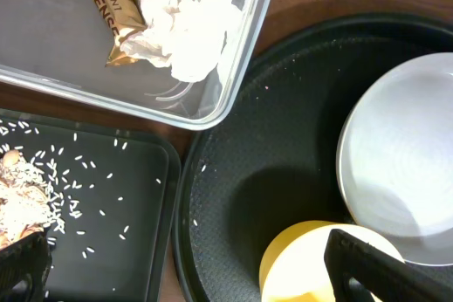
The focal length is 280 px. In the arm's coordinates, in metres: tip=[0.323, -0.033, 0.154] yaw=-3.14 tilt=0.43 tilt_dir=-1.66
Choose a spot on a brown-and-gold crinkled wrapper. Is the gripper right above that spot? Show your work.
Brown-and-gold crinkled wrapper: pixel (132, 25)
Spot straight below the gripper: (181, 179)
Error right in the image ≈ -0.040 m
Error up in the image ≈ 0.122 m
Image right, in the arm's axes = (cos(yaw), sin(yaw)) = (cos(-3.14), sin(-3.14)) = (-1.000, -0.002)
Image up, in the arm's axes = (-sin(yaw), cos(yaw)) = (0.002, -1.000)
Move = error right × image right + error up × image up = -0.040 × (-1.000, -0.002) + 0.122 × (0.002, -1.000) = (0.040, -0.122) m
Goal = tip + move = (0.323, -0.033) + (0.040, -0.122) = (0.363, -0.155) m
Length of the move = √(0.040² + (-0.122)²) = 0.128 m
Lined up (within 0.02 m)? 0.128 ≥ 0.02, so no
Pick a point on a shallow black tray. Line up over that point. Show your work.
Shallow black tray: pixel (264, 188)
Spot straight below the gripper: (181, 179)
Error right in the image ≈ 0.077 m
Error up in the image ≈ -0.009 m
Image right, in the arm's axes = (cos(yaw), sin(yaw)) = (cos(-3.14), sin(-3.14)) = (-1.000, -0.002)
Image up, in the arm's axes = (-sin(yaw), cos(yaw)) = (0.002, -1.000)
Move = error right × image right + error up × image up = 0.077 × (-1.000, -0.002) + (-0.009) × (0.002, -1.000) = (-0.077, 0.009) m
Goal = tip + move = (0.323, -0.033) + (-0.077, 0.009) = (0.246, -0.024) m
Length of the move = √((-0.077)² + 0.009²) = 0.078 m
Lined up to begin with (within 0.02 m)? 0.078 ≥ 0.02, so no
